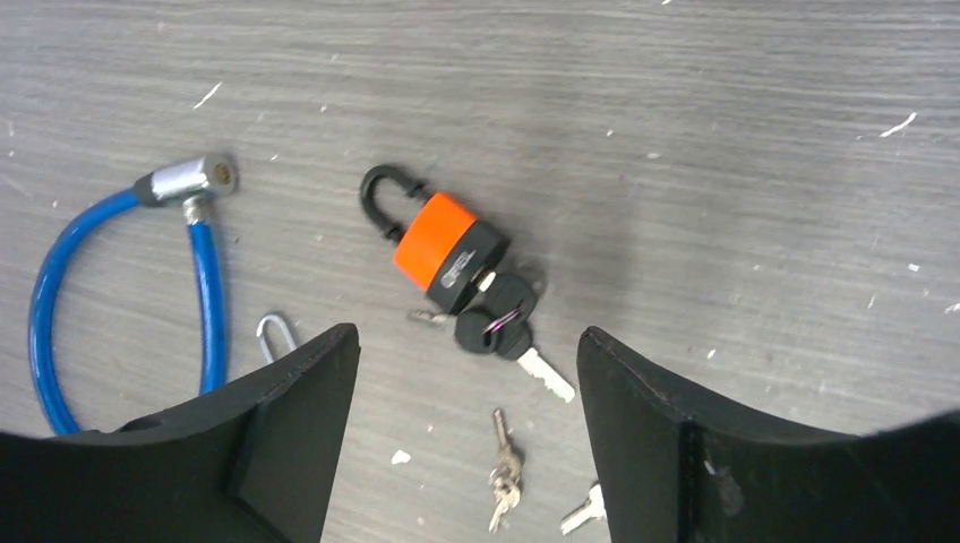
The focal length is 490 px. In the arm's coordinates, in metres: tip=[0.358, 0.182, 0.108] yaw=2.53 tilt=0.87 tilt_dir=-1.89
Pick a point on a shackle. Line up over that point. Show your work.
Shackle: pixel (391, 229)
Going straight down, the gripper lands at: (524, 308)
Error right in the picture ≈ -0.072 m
Error up in the picture ≈ 0.037 m
Picture right, in the arm's axes = (cos(yaw), sin(yaw)) = (cos(2.53), sin(2.53)) = (-0.819, 0.574)
Picture up, in the arm's axes = (-sin(yaw), cos(yaw)) = (-0.574, -0.819)
Move = error right × picture right + error up × picture up = -0.072 × (-0.819, 0.574) + 0.037 × (-0.574, -0.819) = (0.038, -0.072) m
Target = tip + move = (0.358, 0.182) + (0.038, -0.072) = (0.396, 0.110) m
Distance to move = √(0.038² + (-0.072)²) = 0.081 m
Already lined up (within 0.02 m)? 0.081 ≥ 0.02, so no
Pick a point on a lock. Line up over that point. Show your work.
Lock: pixel (451, 246)
Going straight down, the gripper lands at: (524, 308)
Error right in the picture ≈ -0.033 m
Error up in the picture ≈ 0.028 m
Picture right, in the arm's axes = (cos(yaw), sin(yaw)) = (cos(2.53), sin(2.53)) = (-0.819, 0.574)
Picture up, in the arm's axes = (-sin(yaw), cos(yaw)) = (-0.574, -0.819)
Move = error right × picture right + error up × picture up = -0.033 × (-0.819, 0.574) + 0.028 × (-0.574, -0.819) = (0.011, -0.042) m
Target = tip + move = (0.358, 0.182) + (0.011, -0.042) = (0.369, 0.140) m
Distance to move = √(0.011² + (-0.042)²) = 0.043 m
Already lined up (within 0.02 m)? 0.043 ≥ 0.02, so no
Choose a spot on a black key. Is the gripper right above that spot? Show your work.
Black key: pixel (478, 342)
Going straight down, the gripper lands at: (524, 308)
Error right in the picture ≈ -0.024 m
Error up in the picture ≈ -0.018 m
Picture right, in the arm's axes = (cos(yaw), sin(yaw)) = (cos(2.53), sin(2.53)) = (-0.819, 0.574)
Picture up, in the arm's axes = (-sin(yaw), cos(yaw)) = (-0.574, -0.819)
Move = error right × picture right + error up × picture up = -0.024 × (-0.819, 0.574) + (-0.018) × (-0.574, -0.819) = (0.030, 0.001) m
Target = tip + move = (0.358, 0.182) + (0.030, 0.001) = (0.388, 0.183) m
Distance to move = √(0.030² + 0.001²) = 0.030 m
Lined up (within 0.02 m)? 0.030 ≥ 0.02, so no
